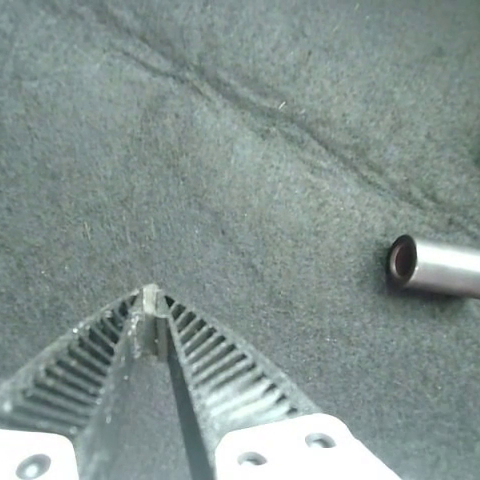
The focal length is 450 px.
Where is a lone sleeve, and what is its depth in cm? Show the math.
Location: (450, 268)
Endpoints: (445, 294), (452, 245)
Apparent size = √((452 − 445)² + (294 − 245)²) = 49 px
Actual size ≈ 1.6 cm
Depth = focal length × actual size / apparent size = 450 × 1.6 / 49 = 14.7 cm
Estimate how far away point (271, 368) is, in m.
0.095
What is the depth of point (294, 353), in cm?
14.8
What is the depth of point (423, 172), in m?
0.163
